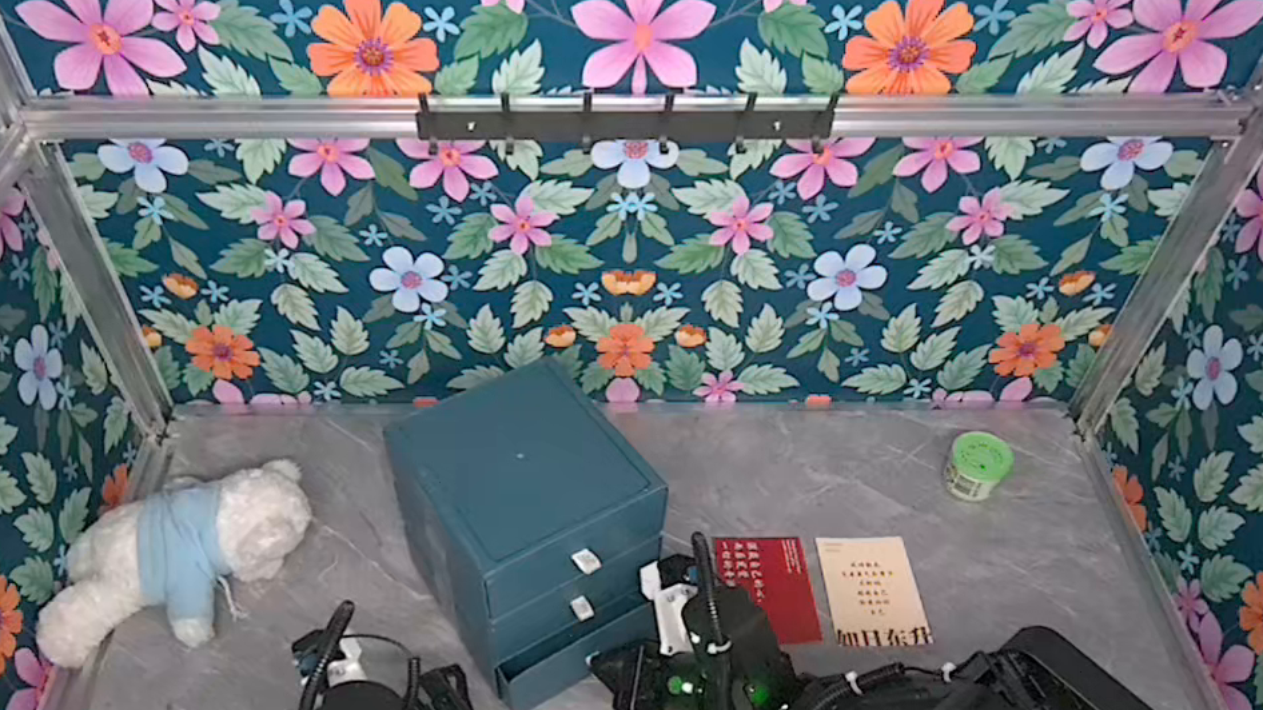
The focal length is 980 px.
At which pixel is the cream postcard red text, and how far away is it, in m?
(872, 587), 1.060 m
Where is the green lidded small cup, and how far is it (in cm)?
(979, 459), 111.4 cm
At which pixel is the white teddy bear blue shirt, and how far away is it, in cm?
(176, 547), 99.3 cm
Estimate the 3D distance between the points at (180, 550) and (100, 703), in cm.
17.1
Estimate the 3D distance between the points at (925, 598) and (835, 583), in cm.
9.6
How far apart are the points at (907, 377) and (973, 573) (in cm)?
28.5
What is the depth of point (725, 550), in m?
1.09
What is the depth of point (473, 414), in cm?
91.4
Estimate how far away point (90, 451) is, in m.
1.14
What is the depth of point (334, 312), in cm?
114.9
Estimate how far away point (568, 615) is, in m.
0.92
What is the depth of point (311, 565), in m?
1.08
